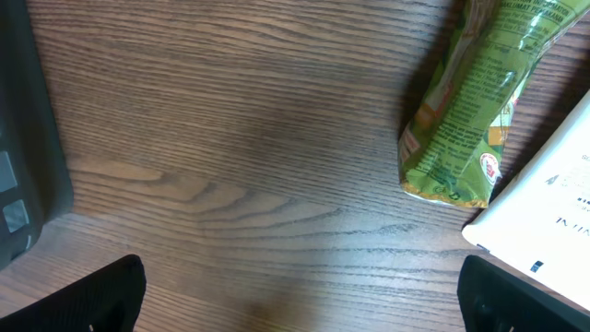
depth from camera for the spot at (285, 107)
0.186 metres.
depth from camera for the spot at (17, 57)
0.198 metres.
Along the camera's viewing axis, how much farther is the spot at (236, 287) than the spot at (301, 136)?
0.063 metres.
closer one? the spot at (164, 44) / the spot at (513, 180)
The spot at (513, 180).
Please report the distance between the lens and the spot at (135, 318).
0.092 metres.
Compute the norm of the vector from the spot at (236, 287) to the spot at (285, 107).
0.160 metres.
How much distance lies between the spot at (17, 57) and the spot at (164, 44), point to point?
0.102 metres.
